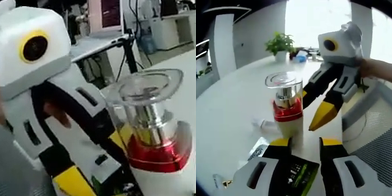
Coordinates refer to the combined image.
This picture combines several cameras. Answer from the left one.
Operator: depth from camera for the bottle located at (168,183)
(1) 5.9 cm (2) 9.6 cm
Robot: (2)
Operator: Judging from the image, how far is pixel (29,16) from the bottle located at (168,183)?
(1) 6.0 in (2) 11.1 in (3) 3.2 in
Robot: (1)
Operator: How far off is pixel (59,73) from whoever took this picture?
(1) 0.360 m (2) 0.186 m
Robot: (2)
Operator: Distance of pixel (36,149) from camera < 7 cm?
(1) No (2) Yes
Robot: (1)
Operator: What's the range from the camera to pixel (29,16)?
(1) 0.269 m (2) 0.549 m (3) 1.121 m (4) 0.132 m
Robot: (4)
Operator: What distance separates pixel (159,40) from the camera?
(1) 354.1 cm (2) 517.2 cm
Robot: (1)
